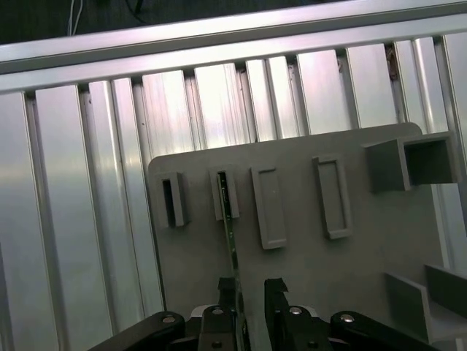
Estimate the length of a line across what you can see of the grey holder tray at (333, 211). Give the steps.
Real size ≈ 20.6 cm
Edges: (158, 251), (436, 231)
Size in the image = √((436 − 158)² + (251 − 231)²) = 279 px
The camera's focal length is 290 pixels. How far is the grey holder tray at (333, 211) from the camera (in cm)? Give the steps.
Distance = focal length × real size ÷ size in the image = 290 × 20.6 ÷ 279 = 21.4 cm
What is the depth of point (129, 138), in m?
0.22
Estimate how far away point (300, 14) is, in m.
0.22
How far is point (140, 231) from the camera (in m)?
0.21
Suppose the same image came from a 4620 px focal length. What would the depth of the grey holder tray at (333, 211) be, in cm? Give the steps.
Distance = focal length × real size ÷ size in the image = 4620 × 20.6 ÷ 279 = 341.1 cm
